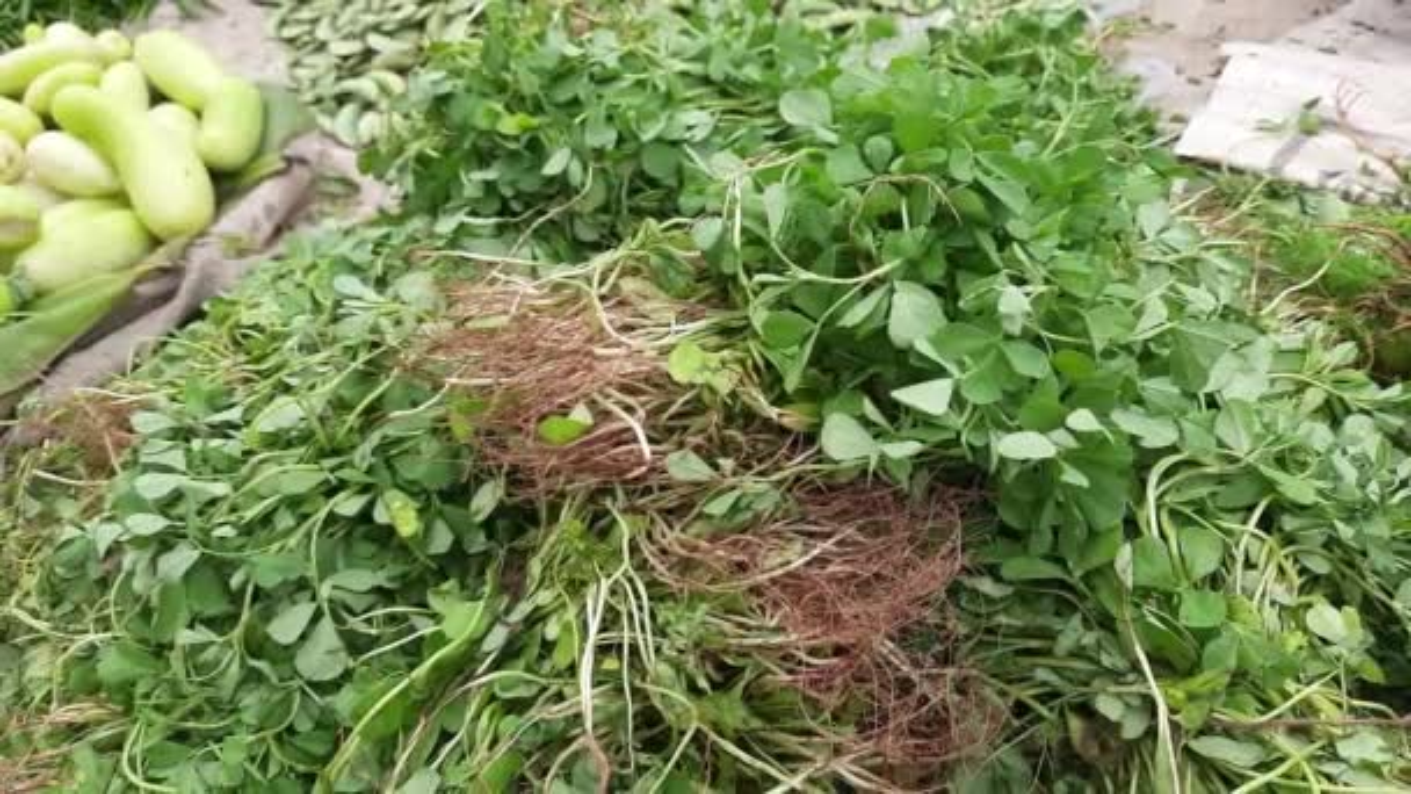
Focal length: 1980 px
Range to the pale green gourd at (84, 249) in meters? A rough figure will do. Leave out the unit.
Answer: 2.0
